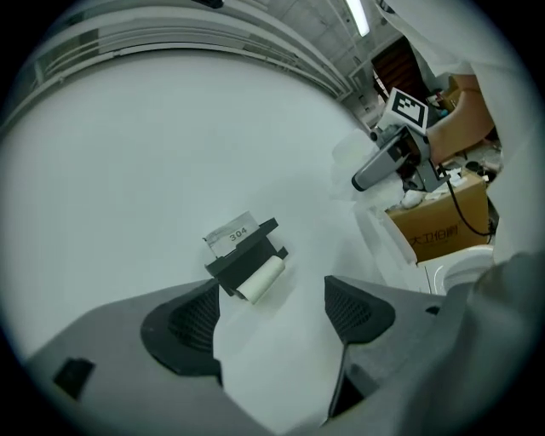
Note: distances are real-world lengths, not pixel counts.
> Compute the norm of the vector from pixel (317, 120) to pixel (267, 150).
72.7 cm
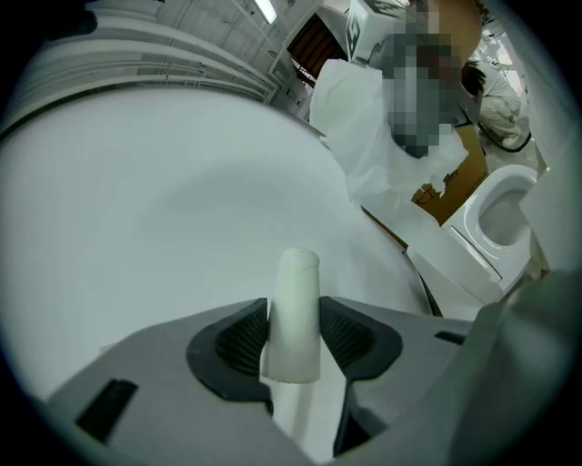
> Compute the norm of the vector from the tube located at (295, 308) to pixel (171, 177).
31.0 cm
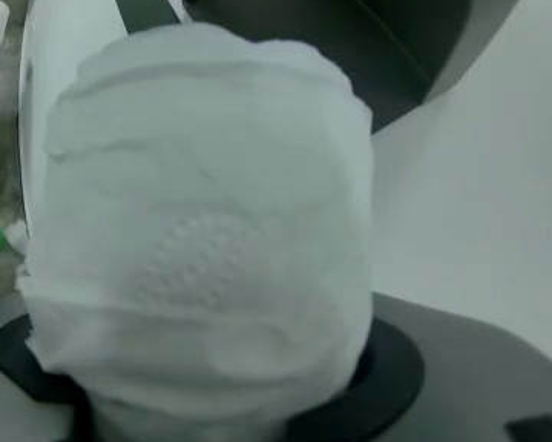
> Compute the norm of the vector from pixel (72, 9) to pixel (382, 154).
58.7 cm
